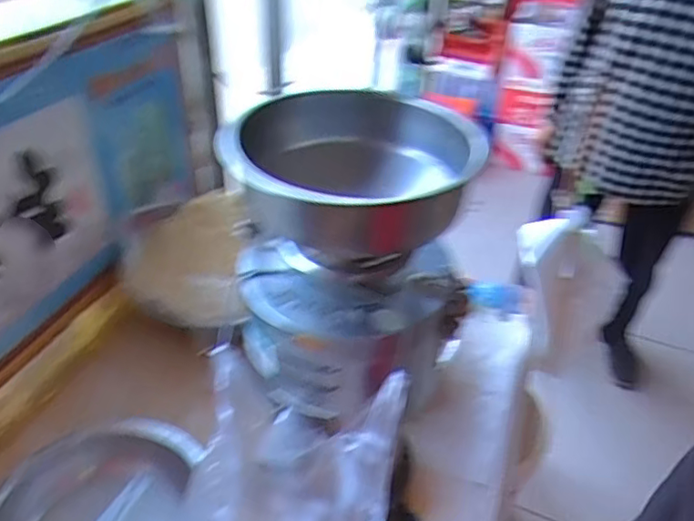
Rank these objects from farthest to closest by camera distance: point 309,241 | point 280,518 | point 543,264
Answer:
point 543,264 → point 280,518 → point 309,241

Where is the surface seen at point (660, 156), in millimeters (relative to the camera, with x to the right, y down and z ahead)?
(733, -244, 1368)

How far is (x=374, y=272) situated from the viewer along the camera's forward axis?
622 mm

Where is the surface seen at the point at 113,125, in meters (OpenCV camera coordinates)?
(-0.456, -0.264, 1.143)

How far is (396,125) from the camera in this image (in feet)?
2.364

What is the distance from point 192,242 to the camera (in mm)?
1231

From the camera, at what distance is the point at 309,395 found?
2.208 ft

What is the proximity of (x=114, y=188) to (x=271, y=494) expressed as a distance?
0.776 metres

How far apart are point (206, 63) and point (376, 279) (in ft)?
2.890

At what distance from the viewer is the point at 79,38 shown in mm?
969

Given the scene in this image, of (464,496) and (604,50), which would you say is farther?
(604,50)

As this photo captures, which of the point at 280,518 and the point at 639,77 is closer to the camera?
the point at 280,518

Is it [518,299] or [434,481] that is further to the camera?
[518,299]

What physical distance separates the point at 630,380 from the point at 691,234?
0.725 metres

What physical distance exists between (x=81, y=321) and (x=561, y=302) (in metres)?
0.994

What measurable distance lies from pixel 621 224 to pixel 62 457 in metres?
1.321

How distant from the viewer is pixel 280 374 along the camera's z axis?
67.0 cm

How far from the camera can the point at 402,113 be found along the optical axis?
27.42 inches

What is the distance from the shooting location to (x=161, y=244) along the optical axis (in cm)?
123.8

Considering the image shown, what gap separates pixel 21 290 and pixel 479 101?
2.186 m

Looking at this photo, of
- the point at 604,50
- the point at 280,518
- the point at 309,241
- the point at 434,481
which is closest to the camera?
the point at 309,241

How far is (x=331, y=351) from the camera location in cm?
61.9

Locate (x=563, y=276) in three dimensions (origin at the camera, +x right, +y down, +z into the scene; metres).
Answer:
(0.449, 0.033, 1.216)
